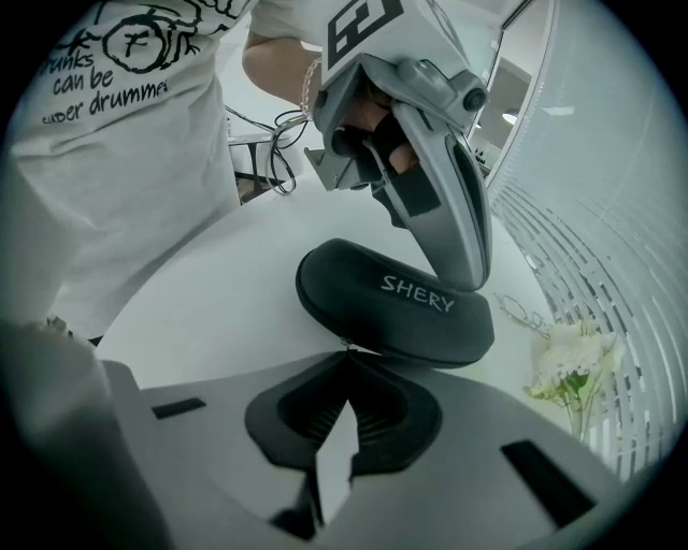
- Pick the nearer of the spot at (450, 271) and the table at (216, 313). Use a full sentence.
- Checking the spot at (450, 271) against the table at (216, 313), the one with less depth is the spot at (450, 271).
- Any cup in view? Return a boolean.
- False
